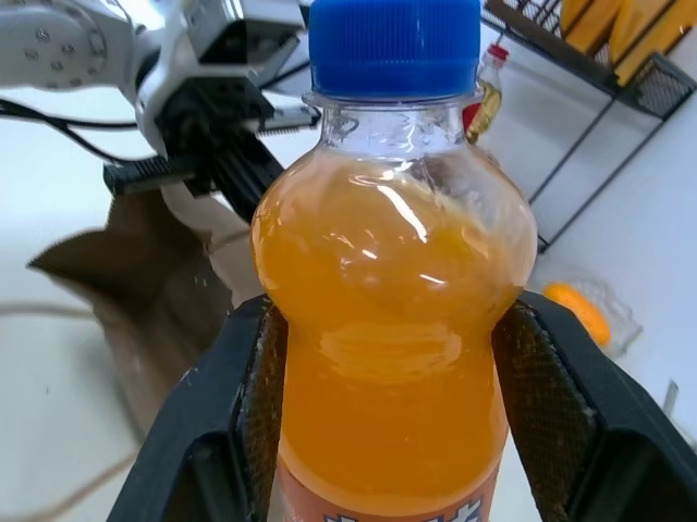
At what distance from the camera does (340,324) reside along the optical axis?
81 millimetres

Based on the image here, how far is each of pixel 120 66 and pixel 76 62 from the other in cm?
2.2

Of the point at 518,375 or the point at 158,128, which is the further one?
the point at 158,128

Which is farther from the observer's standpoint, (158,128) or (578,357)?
(158,128)

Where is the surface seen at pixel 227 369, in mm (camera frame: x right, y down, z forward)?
(-19, 18, 68)

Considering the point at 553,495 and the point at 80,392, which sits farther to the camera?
the point at 80,392

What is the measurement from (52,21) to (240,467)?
0.843 feet

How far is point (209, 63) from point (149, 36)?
50 millimetres

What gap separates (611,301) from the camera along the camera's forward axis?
620 mm

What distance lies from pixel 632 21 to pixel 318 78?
2.137 ft

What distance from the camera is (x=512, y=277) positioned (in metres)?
0.082

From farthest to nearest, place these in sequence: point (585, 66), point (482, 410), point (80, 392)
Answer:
point (585, 66), point (80, 392), point (482, 410)

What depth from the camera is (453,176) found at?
0.261ft

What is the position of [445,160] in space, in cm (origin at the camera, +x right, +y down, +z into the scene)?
(1.9, -1.8, 7.9)

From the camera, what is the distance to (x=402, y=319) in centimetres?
7.8

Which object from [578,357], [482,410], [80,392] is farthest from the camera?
[80,392]

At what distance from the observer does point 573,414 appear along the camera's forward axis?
6.3 centimetres

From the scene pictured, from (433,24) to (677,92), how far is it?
0.660 meters

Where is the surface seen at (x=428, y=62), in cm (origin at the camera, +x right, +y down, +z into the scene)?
(1.3, -3.1, 6.7)

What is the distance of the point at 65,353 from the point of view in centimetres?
29.8

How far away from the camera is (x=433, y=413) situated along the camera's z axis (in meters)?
0.089

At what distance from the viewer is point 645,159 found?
1.950 feet
